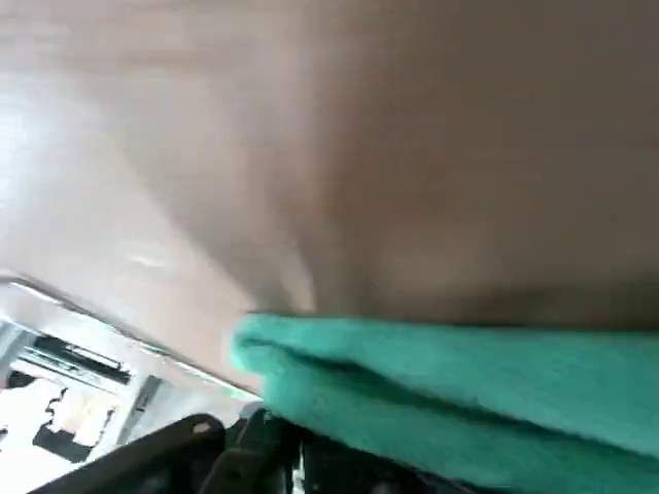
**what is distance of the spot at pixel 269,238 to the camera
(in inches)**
3.5 inches

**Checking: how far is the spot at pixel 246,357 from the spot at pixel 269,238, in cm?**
6.9 centimeters

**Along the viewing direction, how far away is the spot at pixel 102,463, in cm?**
9.0 centimeters

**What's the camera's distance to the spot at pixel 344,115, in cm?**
5.4 centimeters

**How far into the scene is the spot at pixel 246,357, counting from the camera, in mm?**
142 millimeters

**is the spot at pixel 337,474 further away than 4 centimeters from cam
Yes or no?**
Yes

